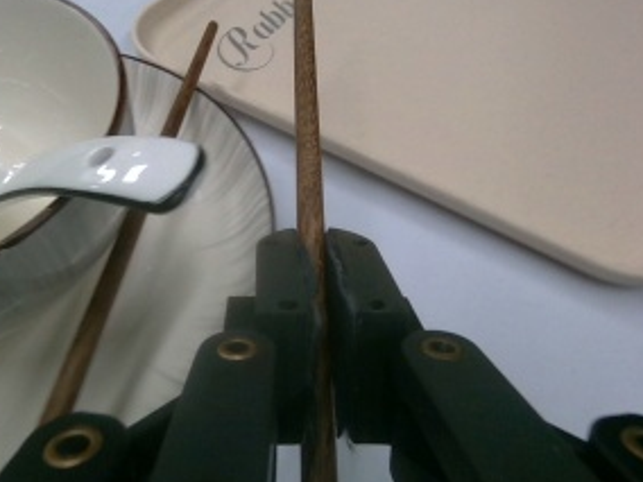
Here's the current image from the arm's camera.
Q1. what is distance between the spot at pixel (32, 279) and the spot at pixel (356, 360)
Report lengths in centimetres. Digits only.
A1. 7.4

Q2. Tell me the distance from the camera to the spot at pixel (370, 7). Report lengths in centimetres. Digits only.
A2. 28.4

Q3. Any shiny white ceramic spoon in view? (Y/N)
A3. Y.

